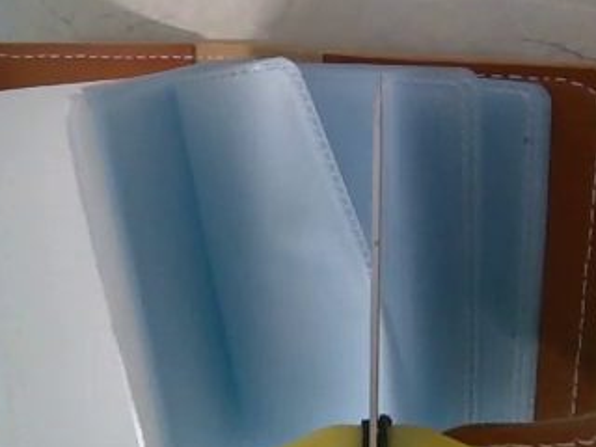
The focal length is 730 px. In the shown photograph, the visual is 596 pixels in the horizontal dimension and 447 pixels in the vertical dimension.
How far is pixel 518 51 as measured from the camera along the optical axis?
123 mm

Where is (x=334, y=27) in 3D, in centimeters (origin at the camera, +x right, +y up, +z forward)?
(0.7, 4.0, 14.6)

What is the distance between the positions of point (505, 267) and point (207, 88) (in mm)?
59

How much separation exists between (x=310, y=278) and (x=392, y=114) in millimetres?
30

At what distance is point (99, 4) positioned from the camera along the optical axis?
18.8cm

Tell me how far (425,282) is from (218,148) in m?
0.04

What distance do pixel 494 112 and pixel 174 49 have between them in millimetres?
85

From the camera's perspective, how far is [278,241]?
0.408 feet

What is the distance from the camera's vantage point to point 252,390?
134mm

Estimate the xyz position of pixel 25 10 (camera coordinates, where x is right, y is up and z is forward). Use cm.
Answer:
(-7.6, 6.0, 20.8)

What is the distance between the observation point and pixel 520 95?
0.384ft

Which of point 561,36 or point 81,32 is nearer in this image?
point 561,36

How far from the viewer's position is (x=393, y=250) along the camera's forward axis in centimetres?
11.6

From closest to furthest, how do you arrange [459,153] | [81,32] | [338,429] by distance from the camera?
[338,429], [459,153], [81,32]

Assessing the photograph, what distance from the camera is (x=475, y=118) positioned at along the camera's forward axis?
11.6cm

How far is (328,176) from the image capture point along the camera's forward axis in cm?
11.7

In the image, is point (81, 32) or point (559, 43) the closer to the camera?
point (559, 43)
